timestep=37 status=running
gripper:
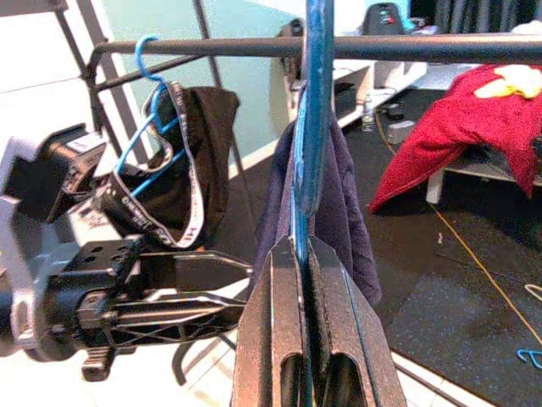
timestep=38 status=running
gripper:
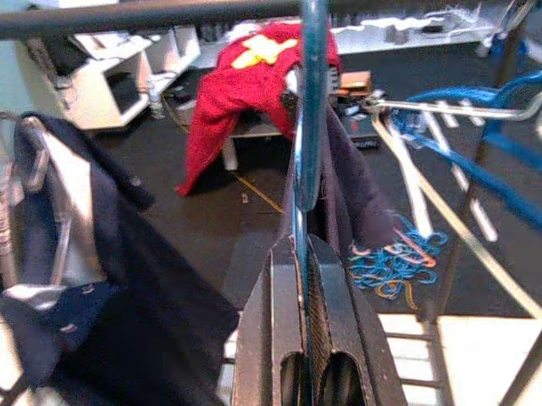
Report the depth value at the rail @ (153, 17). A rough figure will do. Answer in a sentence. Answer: From the lens, the rail @ (153, 17) is about 22cm away.
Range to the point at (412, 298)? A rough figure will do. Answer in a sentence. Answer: From where the picture was taken, the point at (412, 298) is about 105cm away.
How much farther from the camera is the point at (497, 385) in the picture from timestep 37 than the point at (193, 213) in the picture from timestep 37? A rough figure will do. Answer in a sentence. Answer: The difference in camera distance, the point at (497, 385) in the picture from timestep 37 minus the point at (193, 213) in the picture from timestep 37, is 32cm.
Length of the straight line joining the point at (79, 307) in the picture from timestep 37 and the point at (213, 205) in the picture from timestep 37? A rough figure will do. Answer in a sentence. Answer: The point at (213, 205) in the picture from timestep 37 lies at a distance from the point at (79, 307) in the picture from timestep 37 of about 46cm.
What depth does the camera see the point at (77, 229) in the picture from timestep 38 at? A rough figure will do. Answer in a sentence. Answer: The camera sees the point at (77, 229) in the picture from timestep 38 at a depth of 37cm.
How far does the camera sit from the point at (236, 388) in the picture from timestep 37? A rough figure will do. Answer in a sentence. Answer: The range from the camera to the point at (236, 388) in the picture from timestep 37 is 6cm.
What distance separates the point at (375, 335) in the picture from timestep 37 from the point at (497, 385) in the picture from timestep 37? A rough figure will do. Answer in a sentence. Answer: The point at (375, 335) in the picture from timestep 37 and the point at (497, 385) in the picture from timestep 37 are 110cm apart.
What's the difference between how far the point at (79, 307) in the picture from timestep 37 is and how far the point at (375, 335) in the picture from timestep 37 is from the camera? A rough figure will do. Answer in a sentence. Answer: Taking the point at (375, 335) in the picture from timestep 37 as the reference, the point at (79, 307) in the picture from timestep 37 is farther away by 9cm.
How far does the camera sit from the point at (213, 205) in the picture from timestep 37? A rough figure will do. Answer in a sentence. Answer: The point at (213, 205) in the picture from timestep 37 is at a depth of 62cm.
